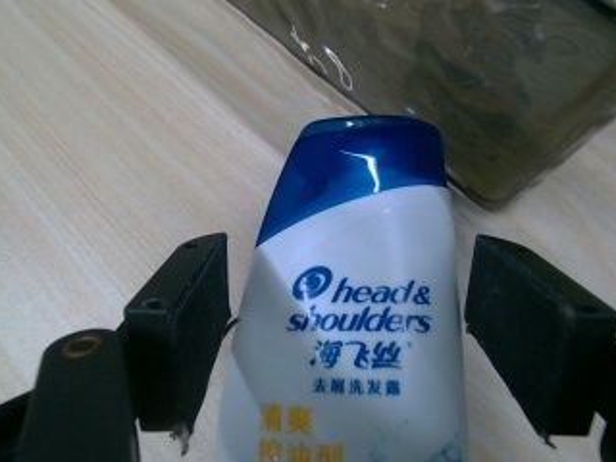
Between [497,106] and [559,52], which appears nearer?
[559,52]

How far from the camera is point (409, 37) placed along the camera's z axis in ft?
0.345

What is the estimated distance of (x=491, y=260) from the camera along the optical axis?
8.7 centimetres

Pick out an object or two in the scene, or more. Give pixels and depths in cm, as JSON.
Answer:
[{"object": "bin", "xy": [516, 77], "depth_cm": 8.9}, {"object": "blue cap", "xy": [359, 168], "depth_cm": 10.6}, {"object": "white shampoo bottle", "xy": [353, 318], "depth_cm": 9.4}]

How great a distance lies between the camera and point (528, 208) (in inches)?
5.44

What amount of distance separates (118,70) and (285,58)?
6.6cm

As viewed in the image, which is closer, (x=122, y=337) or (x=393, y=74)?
(x=122, y=337)

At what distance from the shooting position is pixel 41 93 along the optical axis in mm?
160

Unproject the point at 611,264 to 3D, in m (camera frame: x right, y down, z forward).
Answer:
(0.096, 0.011, 0.131)

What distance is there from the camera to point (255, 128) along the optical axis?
5.98 inches

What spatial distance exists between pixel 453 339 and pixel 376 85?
0.266 feet

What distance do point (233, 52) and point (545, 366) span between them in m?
0.147

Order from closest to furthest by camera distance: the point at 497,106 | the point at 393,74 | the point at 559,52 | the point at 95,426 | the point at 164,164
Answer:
the point at 95,426
the point at 559,52
the point at 497,106
the point at 393,74
the point at 164,164

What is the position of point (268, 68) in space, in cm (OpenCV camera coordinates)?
(-1.5, -6.2, 15.9)

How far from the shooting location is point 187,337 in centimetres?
7.2

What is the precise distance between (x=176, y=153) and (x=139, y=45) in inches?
2.06

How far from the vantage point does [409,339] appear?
0.091m

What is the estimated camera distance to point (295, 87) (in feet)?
0.512
